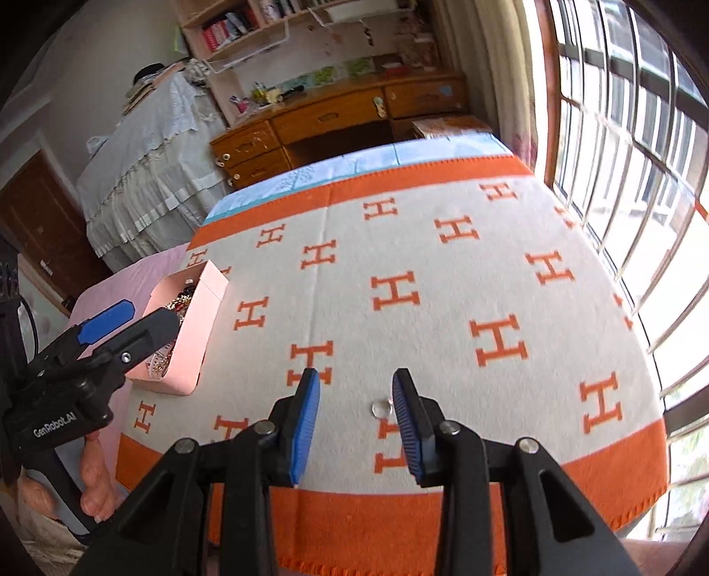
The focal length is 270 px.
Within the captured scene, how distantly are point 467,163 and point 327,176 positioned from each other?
258mm

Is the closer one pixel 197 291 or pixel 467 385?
pixel 467 385

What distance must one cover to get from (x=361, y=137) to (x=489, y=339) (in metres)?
1.209

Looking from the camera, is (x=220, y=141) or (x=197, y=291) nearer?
(x=197, y=291)

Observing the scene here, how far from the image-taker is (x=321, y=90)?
989mm

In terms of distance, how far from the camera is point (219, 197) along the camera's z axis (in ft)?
4.091

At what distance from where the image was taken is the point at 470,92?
0.764 meters

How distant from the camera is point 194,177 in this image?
1.079 m

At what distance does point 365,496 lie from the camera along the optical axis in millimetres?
169

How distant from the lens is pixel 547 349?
189mm

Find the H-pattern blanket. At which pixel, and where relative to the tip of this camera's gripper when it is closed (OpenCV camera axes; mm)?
(443, 275), offset (89, -67, 138)

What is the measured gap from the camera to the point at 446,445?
7.0 cm

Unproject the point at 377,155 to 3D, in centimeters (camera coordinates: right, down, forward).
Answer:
(4.3, -29.7, 47.7)

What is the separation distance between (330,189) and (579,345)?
423 mm

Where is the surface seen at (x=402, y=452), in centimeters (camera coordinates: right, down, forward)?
(3.5, 11.2, 18.3)

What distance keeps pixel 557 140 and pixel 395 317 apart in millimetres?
892

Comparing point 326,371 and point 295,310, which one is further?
point 295,310

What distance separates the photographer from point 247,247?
404 millimetres
